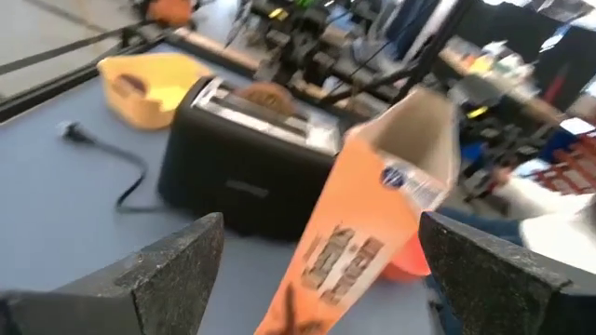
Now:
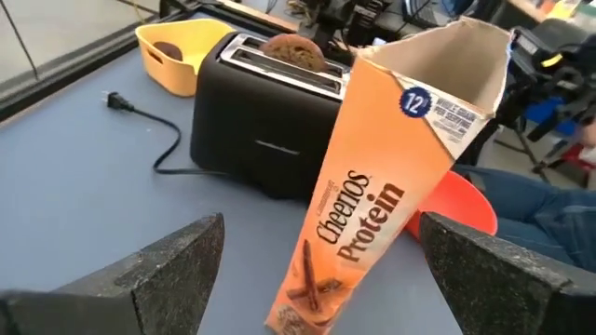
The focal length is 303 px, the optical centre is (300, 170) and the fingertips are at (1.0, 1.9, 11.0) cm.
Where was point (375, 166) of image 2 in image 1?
[359, 224]
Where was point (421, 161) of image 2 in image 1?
[396, 222]
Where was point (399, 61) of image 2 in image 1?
[376, 136]
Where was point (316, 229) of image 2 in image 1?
[301, 274]
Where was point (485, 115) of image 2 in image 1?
[446, 189]
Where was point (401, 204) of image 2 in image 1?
[380, 254]
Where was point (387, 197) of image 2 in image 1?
[370, 248]
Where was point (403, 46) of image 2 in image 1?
[376, 121]
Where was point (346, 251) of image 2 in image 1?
[329, 294]
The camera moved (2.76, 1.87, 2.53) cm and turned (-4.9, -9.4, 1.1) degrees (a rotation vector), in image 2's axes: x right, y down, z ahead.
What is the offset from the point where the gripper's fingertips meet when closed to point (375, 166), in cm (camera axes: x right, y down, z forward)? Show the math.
Match in image 1: (359, 224)
Lens distortion: small
Corrected for the turn = (359, 224) rotated by (4.9, 9.4, -1.1) degrees = (413, 198)
Disparity in x = 413 − 375 = 38 px
Pixels from centre = 413 − 300 = 113 px
Depth = (focal length × move right − pixels from centre × move ahead) ÷ disparity = (303 × 2.76 − 113 × 2.53) ÷ 38 = (836.28 − 285.89) ÷ 38 = 550.39 ÷ 38 = 14.5 cm
Right of the camera = (x − centre x) × depth ÷ focal length = (375 − 300) × 14.5 ÷ 303 = 3.6 cm
Down from the camera = (y − centre y) × depth ÷ focal length = (166 − 170) × 14.5 ÷ 303 = -0.2 cm
Offset = (right, down, depth) − fingertips = (3.6, -0.2, 14.5) − (1.0, 1.9, 11.0) = (2.6, -2.1, 3.5) cm
Would closing now pinch that exact spot? no
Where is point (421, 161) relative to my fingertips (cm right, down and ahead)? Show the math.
Match in image 1: (396, 222)
Lens distortion: small
Corrected for the turn = (396, 222) rotated by (4.9, 9.4, -1.1) degrees = (454, 196)
Disparity in y = 196 − 161 = 35 px
Pixels from centre = 196 − 170 = 26 px
Depth = (focal length × move down − pixels from centre × move ahead) ÷ disparity = (303 × 1.87 − 26 × 2.53) ÷ 35 = (566.61 − 65.78) ÷ 35 = 500.83 ÷ 35 = 14.3 cm
Right of the camera = (x − centre x) × depth ÷ focal length = (421 − 300) × 14.3 ÷ 303 = 5.7 cm
Down from the camera = (y − centre y) × depth ÷ focal length = (161 − 170) × 14.3 ÷ 303 = -0.4 cm
Offset = (right, down, depth) − fingertips = (5.7, -0.4, 14.3) − (1.0, 1.9, 11.0) = (4.7, -2.3, 3.3) cm
Would closing now pinch that exact spot? no
